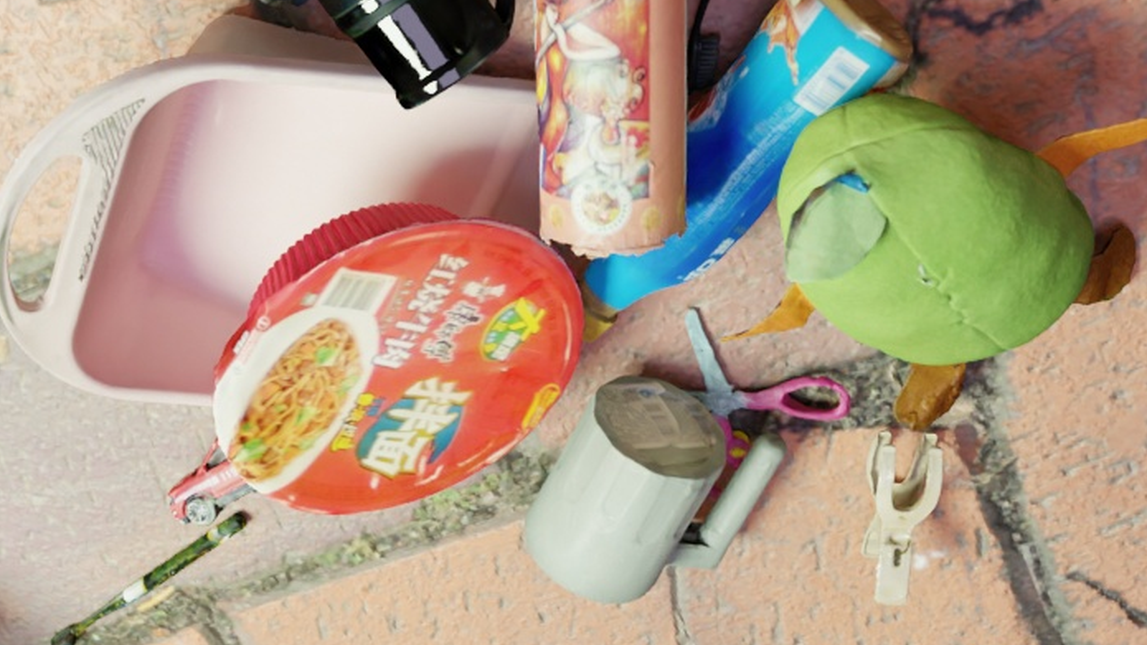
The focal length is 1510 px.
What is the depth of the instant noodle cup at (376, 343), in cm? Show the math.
Opposite edges: (217, 364), (577, 362)
Physical span ≈ 18.1 cm
Span in the image = √((577 − 217)² + (364 − 362)²) = 360 px
Distance from the camera = focal length × physical span / span in the image = 1510 × 18.1 / 360 = 75.9 cm
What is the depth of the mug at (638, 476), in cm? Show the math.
Opposite edges: (696, 397), (580, 596)
Physical span ≈ 12.9 cm
Span in the image = √((696 − 580)² + (596 − 397)²) = 230 px
Distance from the camera = focal length × physical span / span in the image = 1510 × 12.9 / 230 = 84.7 cm
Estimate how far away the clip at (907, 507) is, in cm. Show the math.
Opposite edges: (891, 433), (879, 604)
Physical span ≈ 9.8 cm
Span in the image = √((891 − 879)² + (604 − 433)²) = 171 px
Distance from the camera = focal length × physical span / span in the image = 1510 × 9.8 / 171 = 86.5 cm
